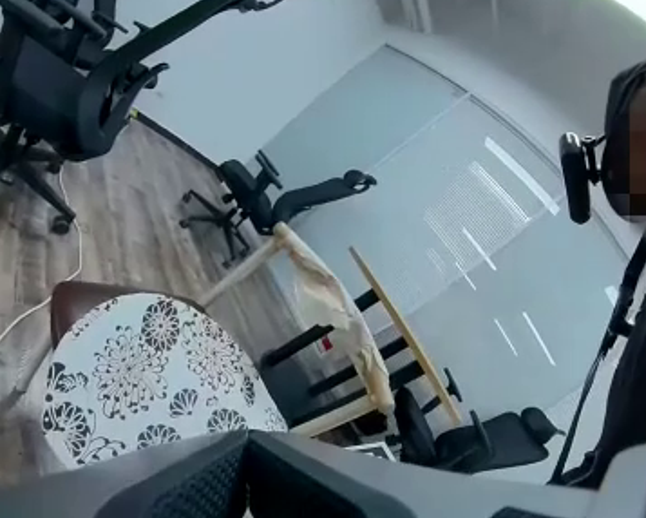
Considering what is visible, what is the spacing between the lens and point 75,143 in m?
0.512

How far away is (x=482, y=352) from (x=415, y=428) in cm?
80.0

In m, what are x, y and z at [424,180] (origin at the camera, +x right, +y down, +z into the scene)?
(0.826, -0.633, 2.233)

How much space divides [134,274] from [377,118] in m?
2.452

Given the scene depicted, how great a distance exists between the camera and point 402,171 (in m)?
2.318

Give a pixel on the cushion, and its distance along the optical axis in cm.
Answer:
(140, 381), 28.8 cm

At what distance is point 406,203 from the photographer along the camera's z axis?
224.1 centimetres

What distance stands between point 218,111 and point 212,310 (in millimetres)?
2143

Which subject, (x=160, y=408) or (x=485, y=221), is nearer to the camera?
(x=160, y=408)

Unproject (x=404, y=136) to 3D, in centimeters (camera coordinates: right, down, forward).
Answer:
(73.6, -106.2, 237.9)

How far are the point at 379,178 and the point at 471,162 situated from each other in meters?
0.754

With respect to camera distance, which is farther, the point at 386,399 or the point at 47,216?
the point at 47,216

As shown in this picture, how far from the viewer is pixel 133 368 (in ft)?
0.945

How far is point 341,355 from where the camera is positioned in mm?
1939

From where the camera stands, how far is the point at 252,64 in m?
2.268

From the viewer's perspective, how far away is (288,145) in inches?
110.46

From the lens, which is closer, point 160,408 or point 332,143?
point 160,408

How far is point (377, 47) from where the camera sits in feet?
8.874
